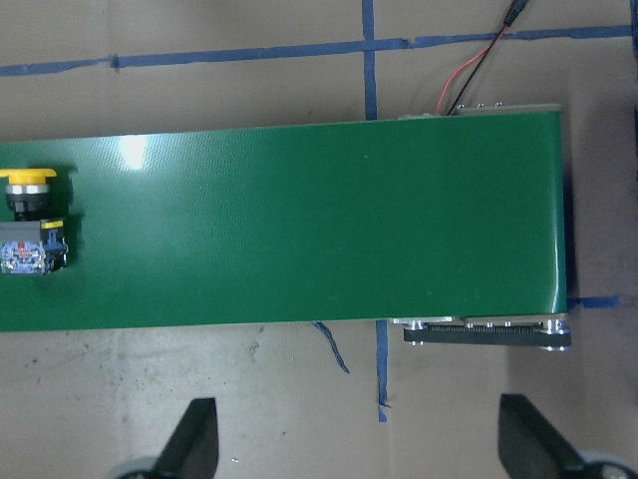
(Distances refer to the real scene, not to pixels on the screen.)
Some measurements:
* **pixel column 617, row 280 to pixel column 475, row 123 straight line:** 20.7 centimetres.
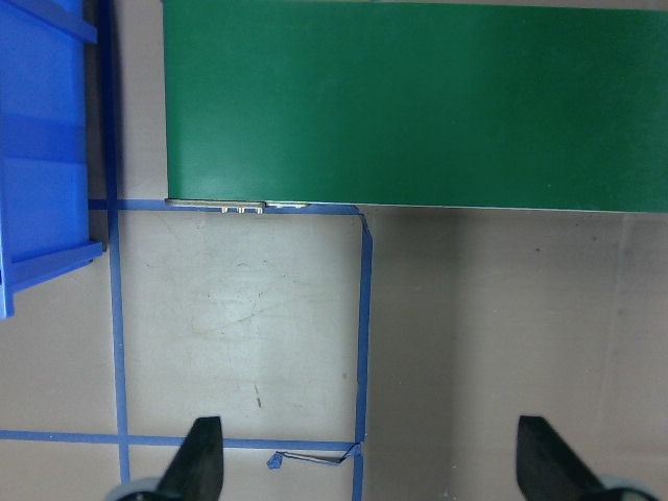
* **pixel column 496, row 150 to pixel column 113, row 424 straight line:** 44.9 centimetres.
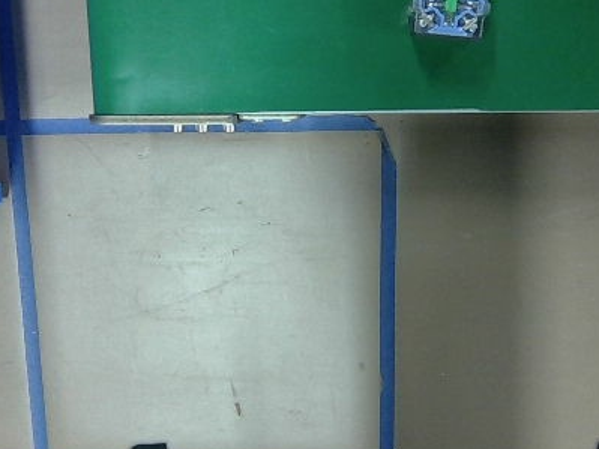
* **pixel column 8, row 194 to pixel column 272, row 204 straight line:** 17.3 centimetres.
